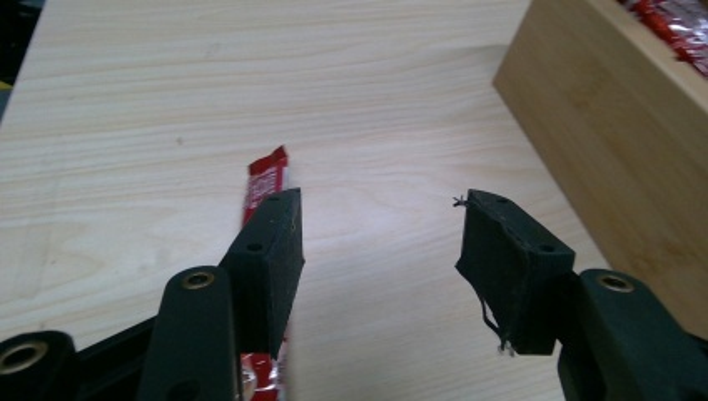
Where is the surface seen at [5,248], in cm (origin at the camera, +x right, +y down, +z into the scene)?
(-15.0, 2.0, 15.5)

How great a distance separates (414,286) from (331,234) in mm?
45

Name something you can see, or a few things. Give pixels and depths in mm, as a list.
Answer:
- red sachet (266, 177): 171 mm
- wooden tea box (620, 141): 157 mm

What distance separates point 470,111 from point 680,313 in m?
0.142

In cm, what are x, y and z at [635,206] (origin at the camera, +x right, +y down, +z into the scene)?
(12.1, 0.2, 15.4)

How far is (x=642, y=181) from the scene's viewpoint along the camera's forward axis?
150 millimetres

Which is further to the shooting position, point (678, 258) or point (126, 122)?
point (126, 122)

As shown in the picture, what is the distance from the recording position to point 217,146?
7.68 inches

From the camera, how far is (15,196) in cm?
17.0

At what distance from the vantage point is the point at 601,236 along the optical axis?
0.568 feet

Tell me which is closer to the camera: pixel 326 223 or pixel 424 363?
pixel 424 363

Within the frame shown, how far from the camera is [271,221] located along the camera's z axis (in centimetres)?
8.5

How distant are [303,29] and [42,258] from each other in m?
0.206

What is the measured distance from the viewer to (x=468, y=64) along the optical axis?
0.825 feet

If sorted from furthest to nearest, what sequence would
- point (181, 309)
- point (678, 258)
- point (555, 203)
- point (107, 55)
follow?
point (107, 55), point (555, 203), point (678, 258), point (181, 309)

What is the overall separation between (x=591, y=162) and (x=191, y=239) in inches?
7.54

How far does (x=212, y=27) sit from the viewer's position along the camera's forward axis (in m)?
0.254

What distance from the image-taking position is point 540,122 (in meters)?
0.203
